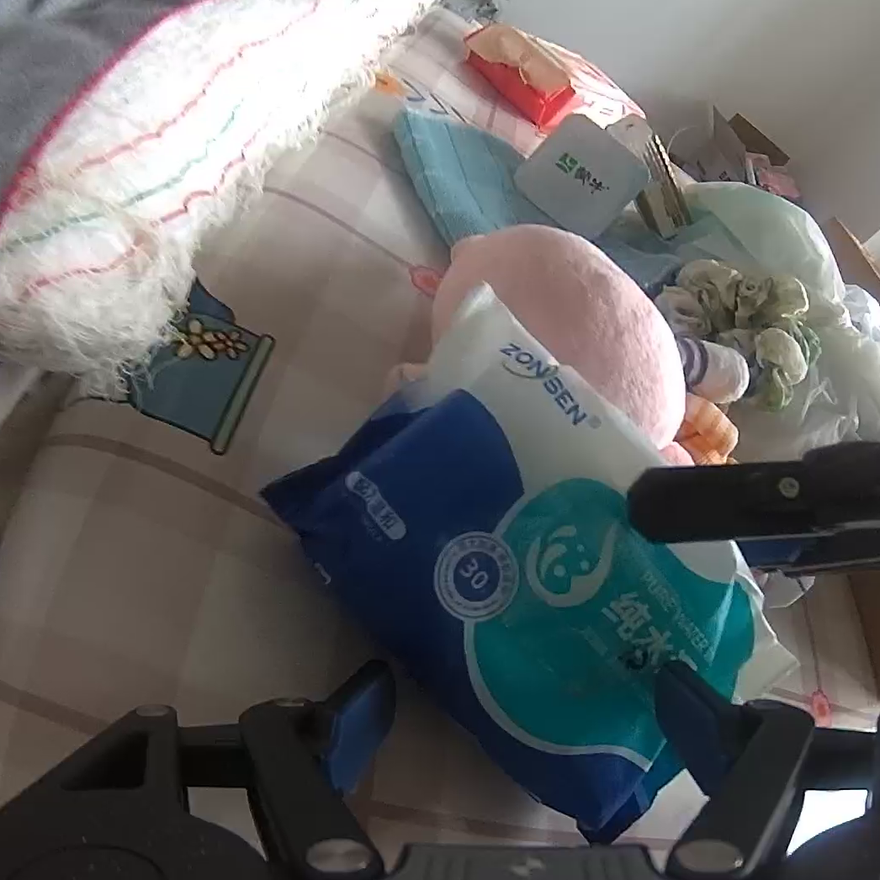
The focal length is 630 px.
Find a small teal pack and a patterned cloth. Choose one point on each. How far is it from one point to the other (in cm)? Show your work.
Small teal pack: at (465, 524), depth ≈ 14.1 cm
Patterned cloth: at (142, 577), depth ≈ 13.6 cm
Gap across the image ≈ 8.3 cm
Depth gap = 14.1 - 13.6 = 0.5 cm
Total distance = sqrt(gap across the image^2 + depth gap^2) = sqrt(8.3^2 + 0.5^2) = 8.3 cm
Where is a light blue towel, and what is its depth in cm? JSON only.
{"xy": [460, 171], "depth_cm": 30.1}
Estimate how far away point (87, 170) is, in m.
0.098
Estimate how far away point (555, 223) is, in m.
0.343
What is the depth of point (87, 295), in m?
0.103
